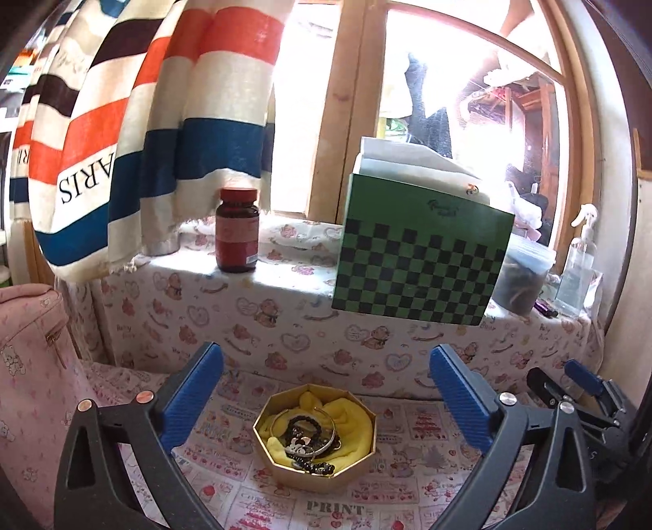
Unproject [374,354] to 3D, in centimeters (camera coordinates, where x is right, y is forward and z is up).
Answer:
(6.3, 29.9, -10.2)

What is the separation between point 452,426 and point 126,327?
1.736ft

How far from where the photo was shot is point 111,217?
18.7 cm

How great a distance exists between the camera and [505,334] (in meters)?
0.276

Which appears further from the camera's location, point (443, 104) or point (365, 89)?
point (443, 104)

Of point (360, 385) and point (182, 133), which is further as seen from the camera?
point (360, 385)

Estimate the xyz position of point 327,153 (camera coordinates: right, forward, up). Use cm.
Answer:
(0.5, 37.5, 19.5)

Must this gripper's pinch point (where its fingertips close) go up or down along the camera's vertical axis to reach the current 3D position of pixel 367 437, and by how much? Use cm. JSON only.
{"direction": "down", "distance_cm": 12.8}

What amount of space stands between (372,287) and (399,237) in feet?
0.182

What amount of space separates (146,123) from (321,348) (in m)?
0.329

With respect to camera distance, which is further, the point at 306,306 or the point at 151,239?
the point at 306,306

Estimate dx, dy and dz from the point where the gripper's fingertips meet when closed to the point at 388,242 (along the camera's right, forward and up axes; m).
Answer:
(0.058, 0.091, 0.062)

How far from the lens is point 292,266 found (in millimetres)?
346

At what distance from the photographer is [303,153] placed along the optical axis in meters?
0.393

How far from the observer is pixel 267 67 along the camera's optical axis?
203 millimetres

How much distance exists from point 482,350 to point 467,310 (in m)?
0.100

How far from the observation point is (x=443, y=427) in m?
0.262

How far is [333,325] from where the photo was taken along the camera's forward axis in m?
0.285

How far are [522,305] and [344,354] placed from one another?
0.275m

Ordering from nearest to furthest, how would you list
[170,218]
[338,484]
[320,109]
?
[338,484]
[170,218]
[320,109]

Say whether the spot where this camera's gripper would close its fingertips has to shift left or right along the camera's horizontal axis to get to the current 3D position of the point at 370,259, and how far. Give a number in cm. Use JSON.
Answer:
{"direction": "right", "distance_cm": 4.3}

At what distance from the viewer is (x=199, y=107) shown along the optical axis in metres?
0.186

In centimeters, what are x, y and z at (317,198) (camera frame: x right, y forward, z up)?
(-1.2, 40.0, 12.2)

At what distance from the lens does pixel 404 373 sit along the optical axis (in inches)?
12.08

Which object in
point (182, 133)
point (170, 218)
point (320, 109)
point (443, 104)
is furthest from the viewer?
point (443, 104)

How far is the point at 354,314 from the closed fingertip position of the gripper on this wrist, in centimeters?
15.1

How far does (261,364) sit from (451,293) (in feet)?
0.835
